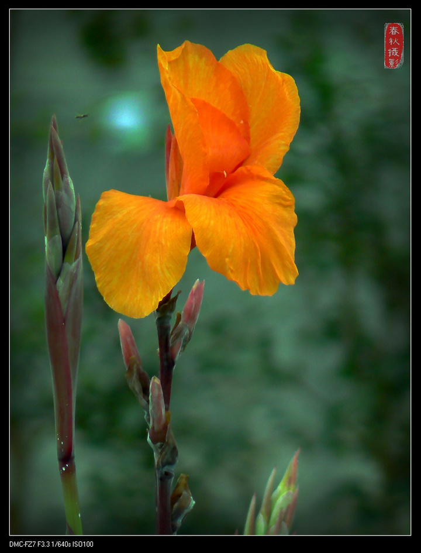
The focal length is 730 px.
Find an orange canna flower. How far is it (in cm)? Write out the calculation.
Position in the image: (206, 184)
Edge pixels: (145, 315), (264, 51)
Span in pixels = √((264 − 145)² + (315 − 51)²) = 290 px
True span ≈ 11.2 cm
Distance from the camera = focal length × true span ÷ span in pixels = 730 × 11.2 ÷ 290 = 28.2 cm
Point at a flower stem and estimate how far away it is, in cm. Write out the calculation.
Position in the image: (169, 445)
Edge pixels: (164, 535), (165, 296)
Span in pixels = √((165 − 164)² + (535 − 296)²) = 239 px
True span ≈ 9.4 cm
Distance from the camera = focal length × true span ÷ span in pixels = 730 × 9.4 ÷ 239 = 28.7 cm
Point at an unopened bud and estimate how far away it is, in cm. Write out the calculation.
Position in the image: (133, 366)
Edge pixels: (120, 319), (146, 411)
Span in pixels = √((146 − 120)² + (411 − 319)²) = 96 px
True span ≈ 3.9 cm
Distance from the camera = focal length × true span ÷ span in pixels = 730 × 3.9 ÷ 96 = 29.7 cm
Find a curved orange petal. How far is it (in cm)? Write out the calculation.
Position in the image: (190, 87)
Edge pixels: (195, 45), (202, 192)
Span in pixels = √((202 − 195)² + (192 − 45)²) = 147 px
True span ≈ 5.9 cm
Distance from the camera = focal length × true span ÷ span in pixels = 730 × 5.9 ÷ 147 = 29.3 cm
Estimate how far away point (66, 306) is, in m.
0.28
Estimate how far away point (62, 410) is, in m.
0.28
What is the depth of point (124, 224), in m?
0.27
